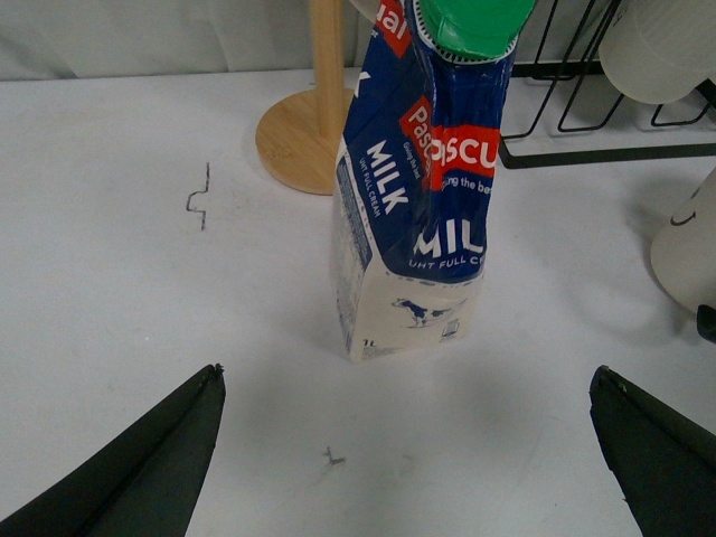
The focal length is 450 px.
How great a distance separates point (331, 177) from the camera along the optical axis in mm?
337

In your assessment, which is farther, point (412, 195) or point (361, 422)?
point (361, 422)

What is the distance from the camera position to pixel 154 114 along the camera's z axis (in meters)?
0.40

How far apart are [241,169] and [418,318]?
0.732 feet

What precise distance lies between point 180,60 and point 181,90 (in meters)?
0.03

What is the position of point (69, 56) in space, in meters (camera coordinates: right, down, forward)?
(-0.257, -0.195, 0.395)

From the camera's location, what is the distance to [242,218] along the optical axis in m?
0.33

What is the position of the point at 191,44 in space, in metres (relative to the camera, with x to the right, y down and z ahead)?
(-0.148, -0.206, 0.394)

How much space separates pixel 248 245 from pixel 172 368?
0.324 feet

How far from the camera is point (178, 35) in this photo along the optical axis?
15.13 inches

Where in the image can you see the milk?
[420, 190]

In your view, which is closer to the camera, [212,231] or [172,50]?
[212,231]

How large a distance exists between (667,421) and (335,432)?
0.619ft

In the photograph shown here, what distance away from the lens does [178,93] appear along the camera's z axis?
41.4cm

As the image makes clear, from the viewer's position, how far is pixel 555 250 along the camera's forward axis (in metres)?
0.32

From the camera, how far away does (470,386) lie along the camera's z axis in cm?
26.2

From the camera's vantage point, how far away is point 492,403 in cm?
25.6
